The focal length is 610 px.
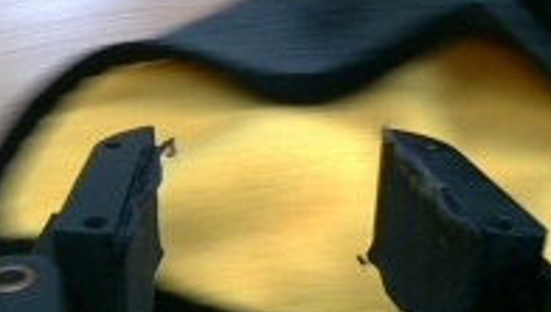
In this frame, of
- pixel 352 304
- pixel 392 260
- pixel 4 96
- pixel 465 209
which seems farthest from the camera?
pixel 4 96

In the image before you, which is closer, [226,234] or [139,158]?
[139,158]

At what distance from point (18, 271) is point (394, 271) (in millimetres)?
61

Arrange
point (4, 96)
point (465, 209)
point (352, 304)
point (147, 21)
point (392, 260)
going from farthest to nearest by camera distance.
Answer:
point (147, 21), point (4, 96), point (352, 304), point (392, 260), point (465, 209)

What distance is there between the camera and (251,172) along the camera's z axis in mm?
163

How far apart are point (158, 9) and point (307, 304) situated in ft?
0.392

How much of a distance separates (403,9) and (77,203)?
144 mm

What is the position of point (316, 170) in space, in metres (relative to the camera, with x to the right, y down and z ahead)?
(0.010, 0.004, 0.167)

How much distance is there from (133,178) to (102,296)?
0.066 feet

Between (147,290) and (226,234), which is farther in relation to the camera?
(226,234)

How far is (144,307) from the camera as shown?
0.087 meters

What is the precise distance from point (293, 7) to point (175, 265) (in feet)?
0.345

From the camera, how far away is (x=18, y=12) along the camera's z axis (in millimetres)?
199

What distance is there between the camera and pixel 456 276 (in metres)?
0.083

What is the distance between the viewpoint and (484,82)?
202 millimetres

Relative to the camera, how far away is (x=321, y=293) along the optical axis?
0.150 meters

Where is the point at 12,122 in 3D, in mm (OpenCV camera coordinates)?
(-77, -10, 171)

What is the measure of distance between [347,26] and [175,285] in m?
0.104

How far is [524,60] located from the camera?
0.206 metres

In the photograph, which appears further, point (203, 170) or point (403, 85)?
point (403, 85)

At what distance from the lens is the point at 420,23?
0.193 metres

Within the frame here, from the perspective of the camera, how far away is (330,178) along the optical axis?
167mm

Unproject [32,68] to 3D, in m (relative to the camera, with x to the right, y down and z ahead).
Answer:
(-0.077, -0.027, 0.185)
